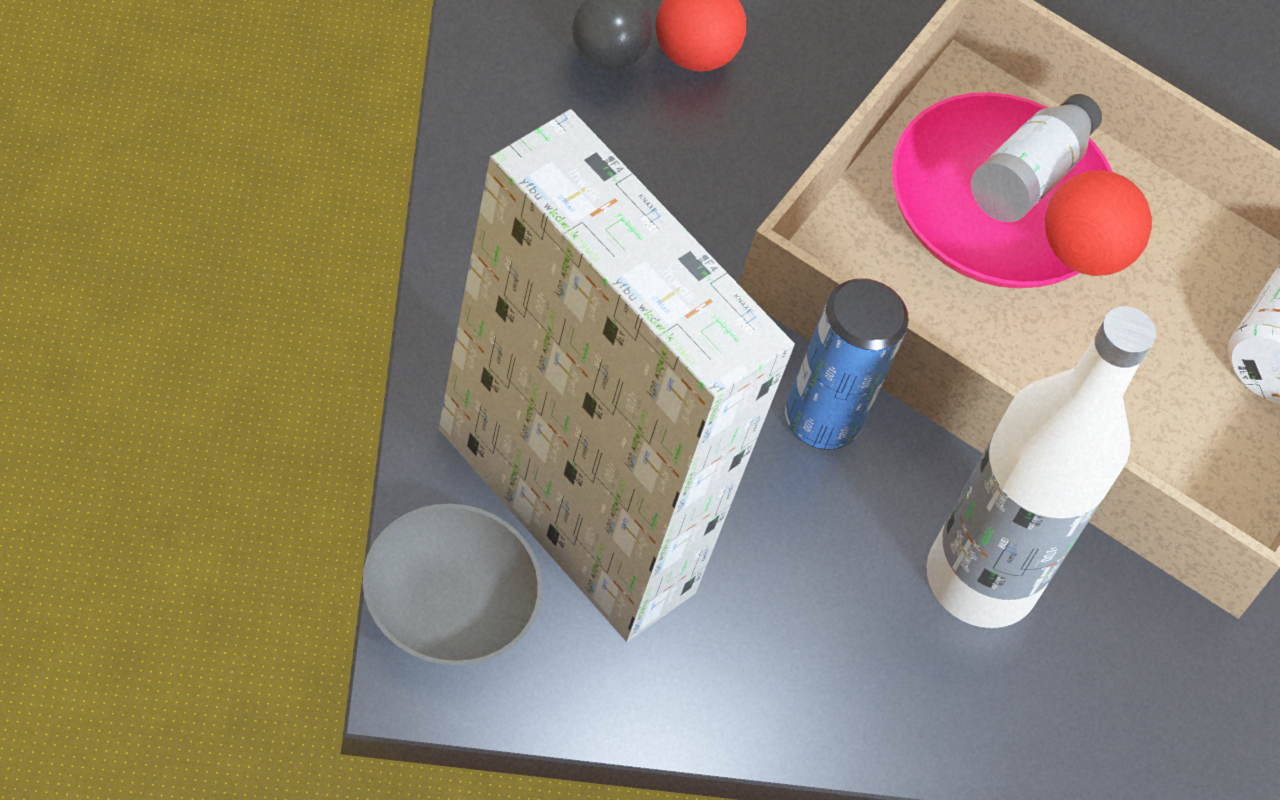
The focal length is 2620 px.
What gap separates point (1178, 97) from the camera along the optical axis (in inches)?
72.76

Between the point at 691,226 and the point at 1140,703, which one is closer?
the point at 1140,703

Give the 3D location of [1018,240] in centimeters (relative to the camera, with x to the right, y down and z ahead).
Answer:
(26.6, -11.2, 184.6)

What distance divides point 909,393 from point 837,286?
0.462 ft

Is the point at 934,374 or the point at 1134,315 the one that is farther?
the point at 934,374

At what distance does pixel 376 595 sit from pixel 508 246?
25.9cm

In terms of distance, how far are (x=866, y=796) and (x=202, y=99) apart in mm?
1588

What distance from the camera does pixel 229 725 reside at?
8.441 ft

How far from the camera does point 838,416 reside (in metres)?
1.698

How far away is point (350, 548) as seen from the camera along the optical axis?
269.3 cm

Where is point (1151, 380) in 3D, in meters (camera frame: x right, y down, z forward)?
(0.353, -0.013, 1.808)

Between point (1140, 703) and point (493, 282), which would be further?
point (1140, 703)

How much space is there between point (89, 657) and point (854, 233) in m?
1.089

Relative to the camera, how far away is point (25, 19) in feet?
9.744

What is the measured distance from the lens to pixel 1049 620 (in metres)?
1.701

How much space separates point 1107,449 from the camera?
1.522m

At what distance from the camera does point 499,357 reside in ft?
5.154

